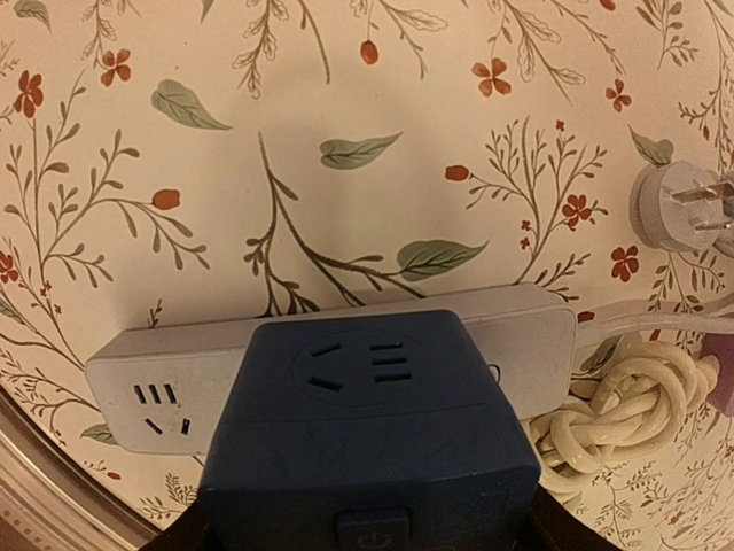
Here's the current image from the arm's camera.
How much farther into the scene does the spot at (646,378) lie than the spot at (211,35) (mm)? 26
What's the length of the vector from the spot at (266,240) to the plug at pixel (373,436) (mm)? 85
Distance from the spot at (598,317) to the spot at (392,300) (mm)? 90
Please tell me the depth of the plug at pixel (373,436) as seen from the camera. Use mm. 63
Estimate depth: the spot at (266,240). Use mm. 129
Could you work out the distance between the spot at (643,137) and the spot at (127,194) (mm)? 199
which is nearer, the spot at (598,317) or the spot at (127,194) spot at (127,194)
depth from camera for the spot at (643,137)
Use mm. 124
